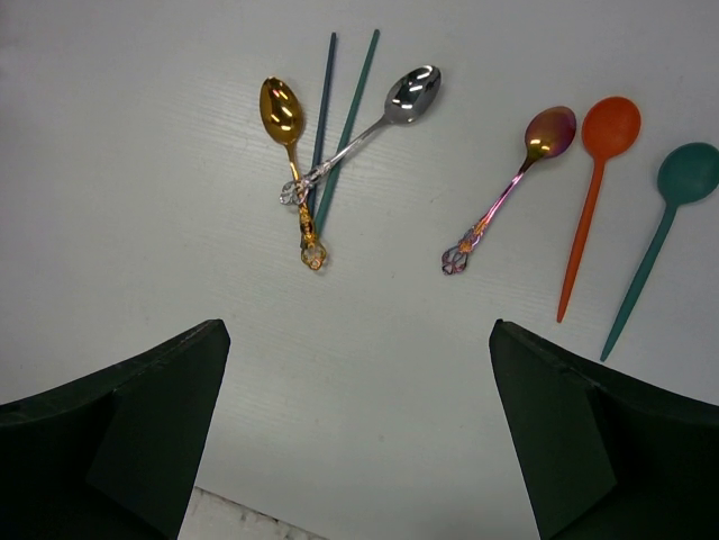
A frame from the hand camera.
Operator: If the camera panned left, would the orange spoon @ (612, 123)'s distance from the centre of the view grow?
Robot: Yes.
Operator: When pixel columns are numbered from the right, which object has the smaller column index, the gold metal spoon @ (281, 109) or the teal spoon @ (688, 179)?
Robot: The teal spoon.
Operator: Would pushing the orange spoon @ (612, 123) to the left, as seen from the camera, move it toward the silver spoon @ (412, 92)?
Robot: Yes.
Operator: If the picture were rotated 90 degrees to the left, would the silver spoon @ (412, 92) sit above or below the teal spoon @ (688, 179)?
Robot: Below.
